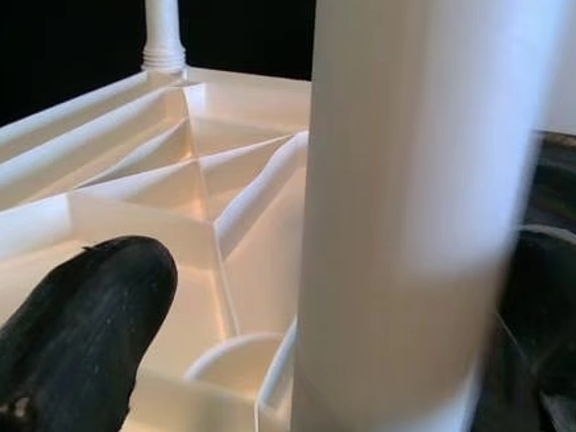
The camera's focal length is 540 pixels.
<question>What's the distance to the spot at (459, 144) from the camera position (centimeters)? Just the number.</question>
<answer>6.9</answer>
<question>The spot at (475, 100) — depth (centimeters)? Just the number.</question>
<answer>6.8</answer>
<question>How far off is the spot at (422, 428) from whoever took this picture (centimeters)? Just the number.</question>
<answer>8.8</answer>
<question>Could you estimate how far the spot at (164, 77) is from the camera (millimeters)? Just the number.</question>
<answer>496</answer>
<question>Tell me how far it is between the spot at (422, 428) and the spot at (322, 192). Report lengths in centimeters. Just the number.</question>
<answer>4.2</answer>
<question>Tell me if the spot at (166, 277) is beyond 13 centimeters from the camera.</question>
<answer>no</answer>
